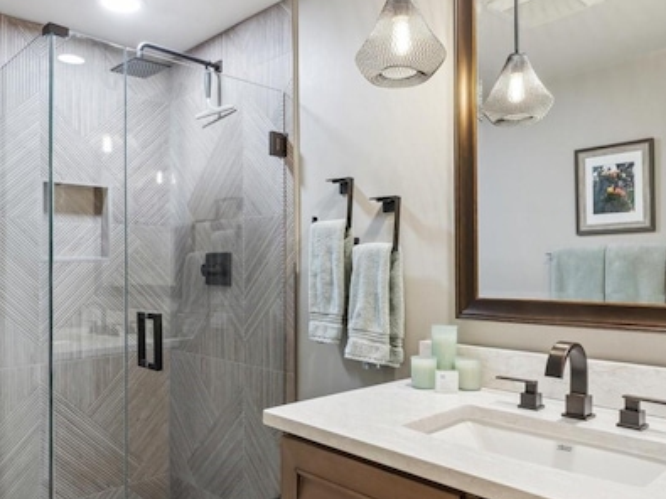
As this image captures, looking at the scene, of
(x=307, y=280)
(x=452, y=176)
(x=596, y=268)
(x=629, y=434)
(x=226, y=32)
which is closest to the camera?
(x=629, y=434)

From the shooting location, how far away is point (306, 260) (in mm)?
2227

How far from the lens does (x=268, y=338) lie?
229cm

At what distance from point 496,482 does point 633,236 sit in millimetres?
806

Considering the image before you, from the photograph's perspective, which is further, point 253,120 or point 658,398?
point 253,120

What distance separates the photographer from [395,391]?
5.13 feet

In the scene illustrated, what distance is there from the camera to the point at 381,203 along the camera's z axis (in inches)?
76.1

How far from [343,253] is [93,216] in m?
0.90

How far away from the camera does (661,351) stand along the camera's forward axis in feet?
4.37

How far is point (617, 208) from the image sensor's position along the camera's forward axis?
1.41 metres

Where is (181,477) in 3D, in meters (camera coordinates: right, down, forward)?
(-0.69, 1.04, 2.38)

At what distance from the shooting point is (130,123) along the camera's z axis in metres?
2.04

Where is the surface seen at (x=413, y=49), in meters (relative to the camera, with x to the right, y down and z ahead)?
(0.21, -0.52, 1.48)

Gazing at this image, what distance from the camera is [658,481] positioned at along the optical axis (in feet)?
2.97

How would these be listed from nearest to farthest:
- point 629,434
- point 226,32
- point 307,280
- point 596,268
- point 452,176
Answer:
point 629,434
point 596,268
point 452,176
point 307,280
point 226,32

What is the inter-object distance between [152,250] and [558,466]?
1585mm

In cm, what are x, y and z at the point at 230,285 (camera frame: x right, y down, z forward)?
(-43, 16, 228)

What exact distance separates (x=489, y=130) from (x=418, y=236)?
39 centimetres

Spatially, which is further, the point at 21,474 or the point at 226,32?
the point at 226,32

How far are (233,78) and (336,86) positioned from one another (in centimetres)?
48

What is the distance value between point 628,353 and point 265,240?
1.41 metres

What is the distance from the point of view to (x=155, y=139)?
84.8 inches

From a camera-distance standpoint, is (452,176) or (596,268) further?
(452,176)
